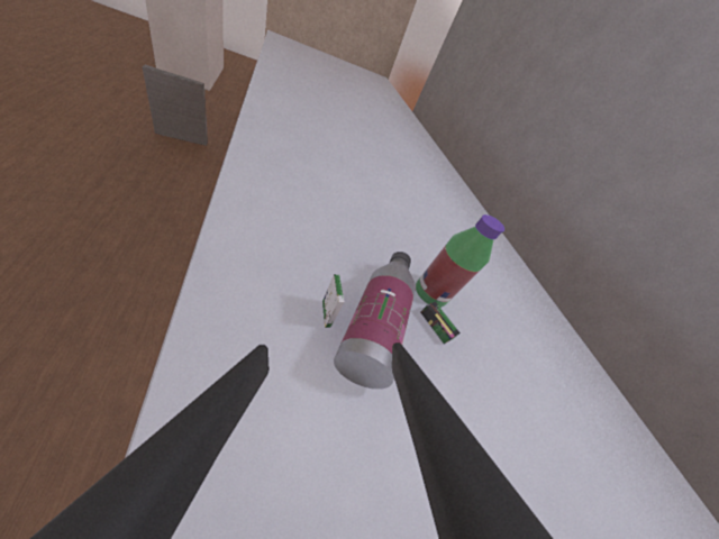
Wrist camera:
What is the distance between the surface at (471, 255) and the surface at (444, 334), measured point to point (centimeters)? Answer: 10.6
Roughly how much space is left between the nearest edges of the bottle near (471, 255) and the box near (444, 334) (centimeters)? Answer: 0.7
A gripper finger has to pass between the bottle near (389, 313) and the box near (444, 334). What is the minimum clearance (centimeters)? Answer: 2.7
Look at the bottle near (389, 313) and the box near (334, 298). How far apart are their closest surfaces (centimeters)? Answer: 1.6
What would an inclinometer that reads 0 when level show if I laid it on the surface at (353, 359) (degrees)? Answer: 90
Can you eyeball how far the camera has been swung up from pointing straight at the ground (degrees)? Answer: 47
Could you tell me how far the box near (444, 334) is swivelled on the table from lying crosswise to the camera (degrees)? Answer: 58
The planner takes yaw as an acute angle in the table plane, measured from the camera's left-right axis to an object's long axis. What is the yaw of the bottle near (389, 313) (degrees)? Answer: 70
